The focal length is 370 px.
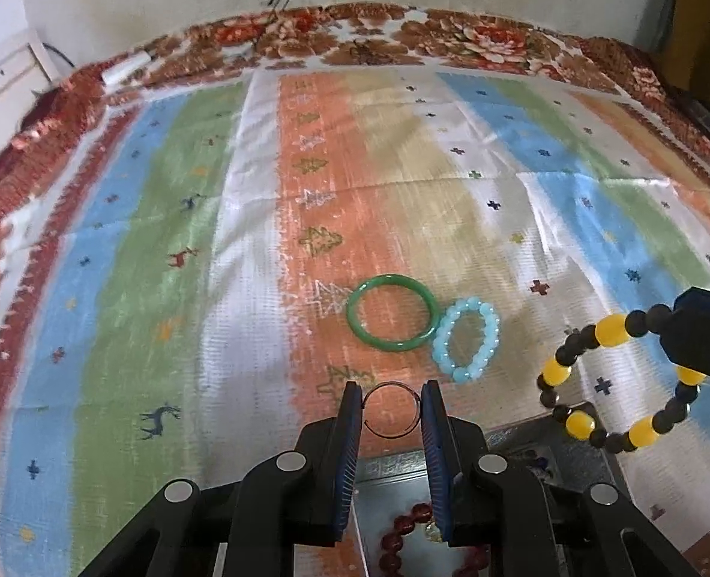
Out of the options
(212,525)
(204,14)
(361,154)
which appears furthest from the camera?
(204,14)

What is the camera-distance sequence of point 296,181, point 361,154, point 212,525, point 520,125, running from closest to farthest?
point 212,525, point 296,181, point 361,154, point 520,125

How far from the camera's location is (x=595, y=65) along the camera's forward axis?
30.92 inches

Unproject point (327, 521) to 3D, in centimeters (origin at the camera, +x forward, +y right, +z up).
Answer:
(6.3, -0.6, -4.6)

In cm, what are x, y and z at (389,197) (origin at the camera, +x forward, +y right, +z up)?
(38.8, 3.6, 9.8)

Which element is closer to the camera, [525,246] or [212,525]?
[212,525]

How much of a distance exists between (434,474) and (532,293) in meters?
0.27

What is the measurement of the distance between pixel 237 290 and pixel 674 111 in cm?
123.8

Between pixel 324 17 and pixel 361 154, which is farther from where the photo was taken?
pixel 324 17

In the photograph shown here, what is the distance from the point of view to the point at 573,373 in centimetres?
24.6

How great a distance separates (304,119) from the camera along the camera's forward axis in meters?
0.51

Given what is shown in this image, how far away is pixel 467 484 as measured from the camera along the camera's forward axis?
0.228ft

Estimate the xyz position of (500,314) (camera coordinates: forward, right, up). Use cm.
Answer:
(29.3, 12.2, -2.1)

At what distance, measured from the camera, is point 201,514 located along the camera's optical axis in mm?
62

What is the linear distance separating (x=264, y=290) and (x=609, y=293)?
0.33 meters

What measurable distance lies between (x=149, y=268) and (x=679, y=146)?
108.9 cm

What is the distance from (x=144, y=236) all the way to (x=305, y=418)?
27.1cm

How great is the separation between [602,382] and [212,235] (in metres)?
0.38

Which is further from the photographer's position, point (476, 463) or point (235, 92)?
point (235, 92)

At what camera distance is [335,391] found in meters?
0.25

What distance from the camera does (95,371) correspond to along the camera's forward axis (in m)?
0.25

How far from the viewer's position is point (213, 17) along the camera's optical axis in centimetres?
78.3

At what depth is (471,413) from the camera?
0.771 ft
